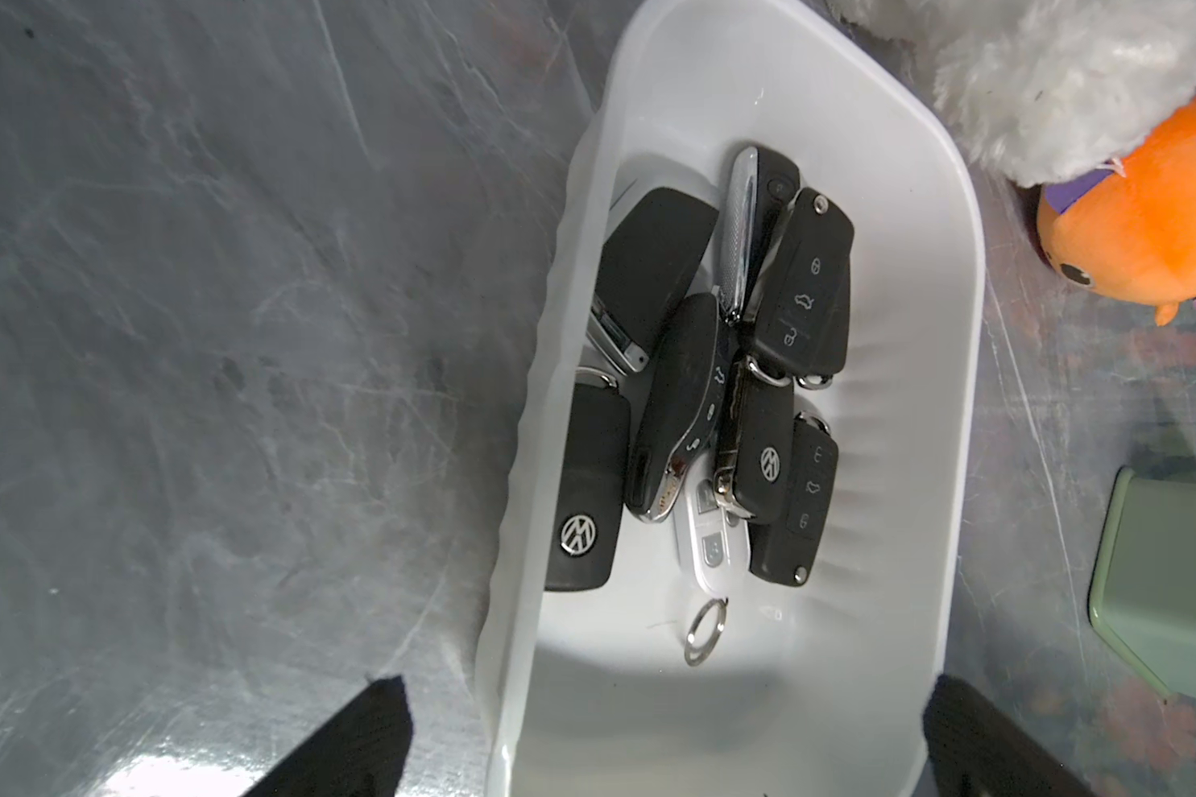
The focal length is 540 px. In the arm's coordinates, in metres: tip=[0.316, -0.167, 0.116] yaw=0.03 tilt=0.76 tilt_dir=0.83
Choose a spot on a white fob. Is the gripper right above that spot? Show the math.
White fob: at (712, 542)
Spot straight below the gripper: (510, 574)
Offset right in the picture ~ 0.072 m
Offset up in the picture ~ 0.005 m
Picture right, in the arm's axes = (cos(yaw), sin(yaw)) = (cos(0.03), sin(0.03)) = (1.000, 0.030)
Picture up, in the arm's axes = (-sin(yaw), cos(yaw)) = (-0.030, 1.000)
Move = offset right * picture right + offset up * picture up = 0.072 * (1.000, 0.030) + 0.005 * (-0.030, 1.000) = (0.072, 0.007) m
New position = tip + move = (0.316, -0.167) + (0.072, 0.007) = (0.388, -0.160) m
Distance to move = sqrt(0.072**2 + 0.007**2) = 0.072 m
Lined up (within 0.02 m)? 0.072 >= 0.02, so no
